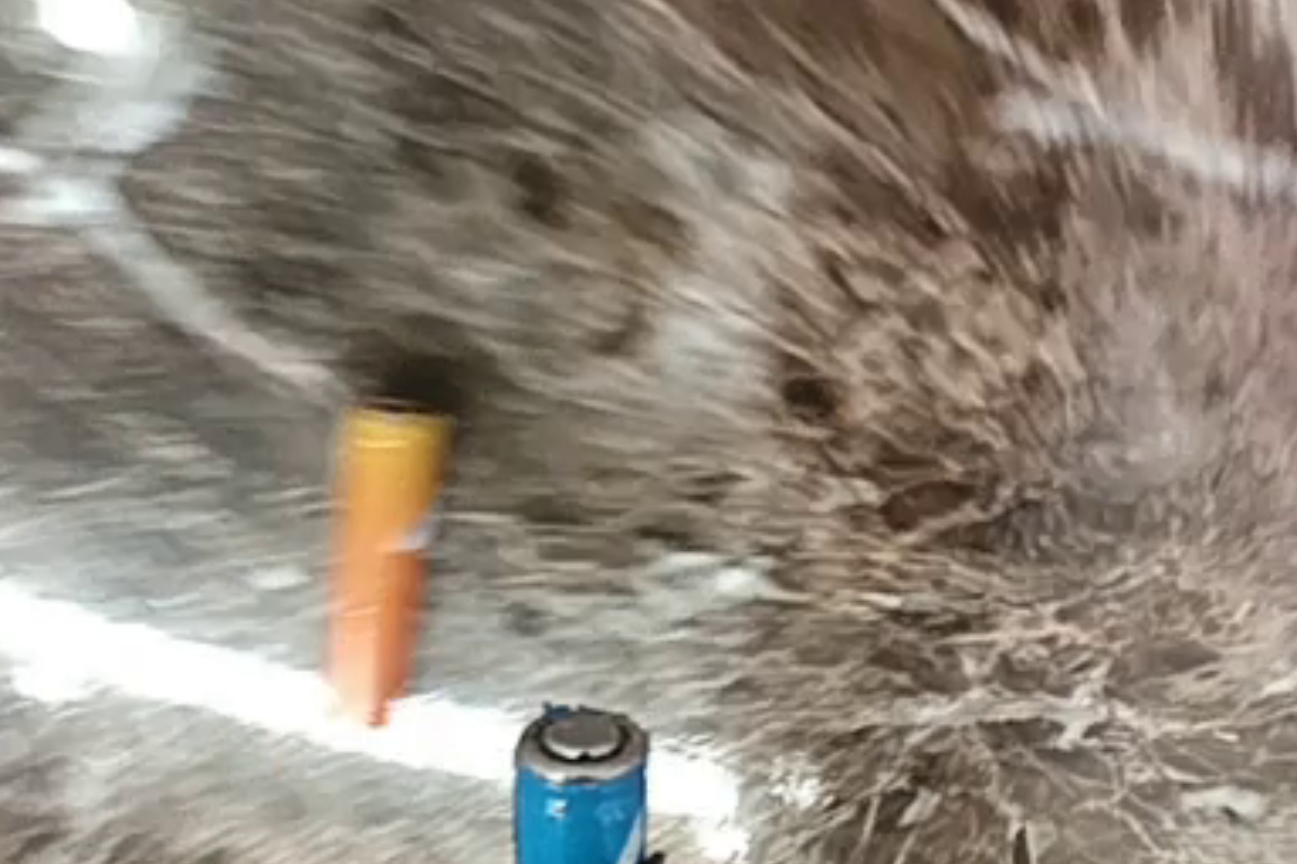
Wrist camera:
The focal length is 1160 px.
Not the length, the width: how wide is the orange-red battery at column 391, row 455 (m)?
Approximately 0.011 m
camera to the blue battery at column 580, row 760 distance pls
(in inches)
Approximately 3.2 in
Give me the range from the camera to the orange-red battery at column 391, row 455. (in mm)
Approximately 137 mm
